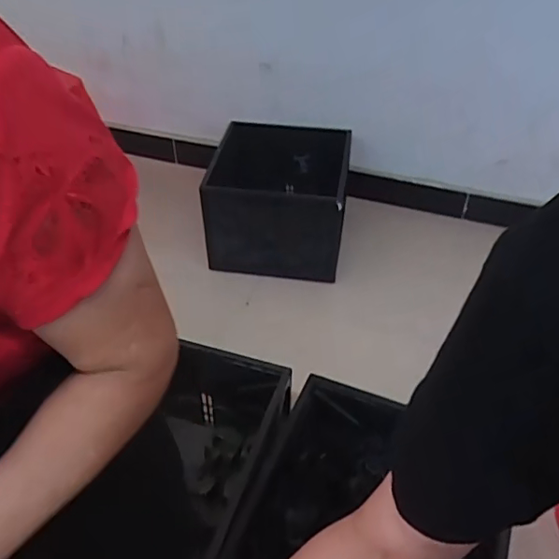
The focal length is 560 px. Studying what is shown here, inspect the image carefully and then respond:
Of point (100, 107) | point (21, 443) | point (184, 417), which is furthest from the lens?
point (100, 107)

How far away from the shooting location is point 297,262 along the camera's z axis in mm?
1759

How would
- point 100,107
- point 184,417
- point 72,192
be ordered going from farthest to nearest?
1. point 100,107
2. point 184,417
3. point 72,192

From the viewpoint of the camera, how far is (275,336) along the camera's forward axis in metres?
1.741

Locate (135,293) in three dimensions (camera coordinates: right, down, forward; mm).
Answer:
(-102, 10, 394)

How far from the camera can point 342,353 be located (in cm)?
175.0

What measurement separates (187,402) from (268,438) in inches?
14.41

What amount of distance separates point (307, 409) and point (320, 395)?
0.138 feet

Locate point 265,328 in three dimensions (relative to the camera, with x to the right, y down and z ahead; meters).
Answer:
(-0.045, 0.151, 1.726)

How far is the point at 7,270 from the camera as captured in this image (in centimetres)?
32.9

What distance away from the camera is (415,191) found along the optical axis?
1954 millimetres

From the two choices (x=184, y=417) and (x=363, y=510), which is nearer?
(x=363, y=510)

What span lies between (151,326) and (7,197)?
0.148 meters

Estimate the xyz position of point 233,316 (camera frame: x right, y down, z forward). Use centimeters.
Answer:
(-14.1, 11.2, 170.5)

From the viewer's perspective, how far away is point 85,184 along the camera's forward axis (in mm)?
334

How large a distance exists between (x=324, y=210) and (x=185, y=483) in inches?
33.70

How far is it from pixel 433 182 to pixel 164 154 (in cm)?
104.2

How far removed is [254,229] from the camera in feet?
5.476

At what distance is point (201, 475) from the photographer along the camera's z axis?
3.967ft

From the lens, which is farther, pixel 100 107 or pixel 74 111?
pixel 100 107

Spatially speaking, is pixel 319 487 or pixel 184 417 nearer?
pixel 319 487

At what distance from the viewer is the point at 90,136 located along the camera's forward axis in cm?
34.0

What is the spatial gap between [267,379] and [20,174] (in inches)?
37.30
